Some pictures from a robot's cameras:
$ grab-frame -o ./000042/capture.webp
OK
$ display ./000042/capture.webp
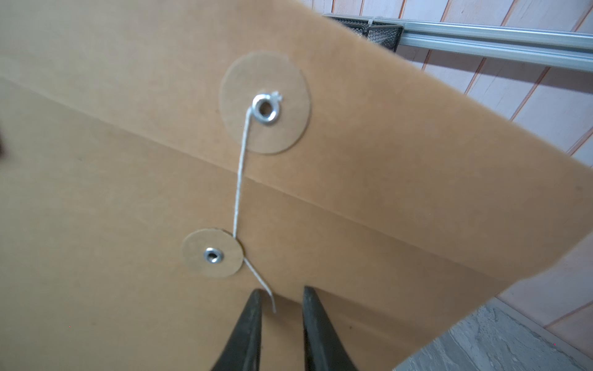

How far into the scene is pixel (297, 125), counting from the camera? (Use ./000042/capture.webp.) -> about 6.6 centimeters
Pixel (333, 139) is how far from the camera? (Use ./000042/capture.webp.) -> about 6.7 centimeters
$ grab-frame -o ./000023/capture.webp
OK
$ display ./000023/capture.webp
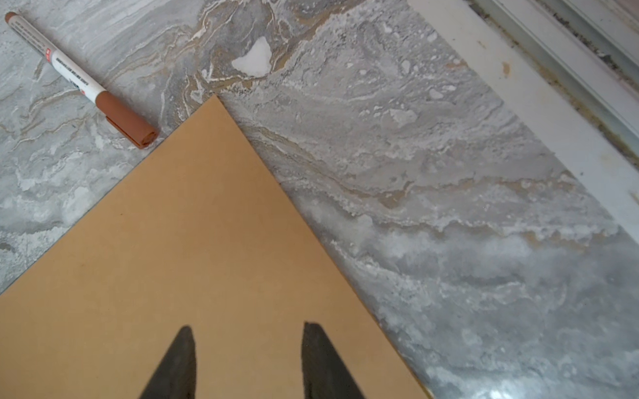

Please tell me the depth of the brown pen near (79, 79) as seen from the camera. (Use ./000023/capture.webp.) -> about 16.3 centimeters
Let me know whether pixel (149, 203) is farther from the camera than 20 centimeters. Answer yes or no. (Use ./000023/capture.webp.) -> no
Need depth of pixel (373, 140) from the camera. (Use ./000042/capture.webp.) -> about 6.6 centimeters
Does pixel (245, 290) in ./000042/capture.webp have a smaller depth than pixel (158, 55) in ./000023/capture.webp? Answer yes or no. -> yes
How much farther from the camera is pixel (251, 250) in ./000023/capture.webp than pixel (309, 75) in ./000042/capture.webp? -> 9.8 centimeters
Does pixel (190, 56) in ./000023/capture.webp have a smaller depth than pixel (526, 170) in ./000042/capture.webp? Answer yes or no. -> no
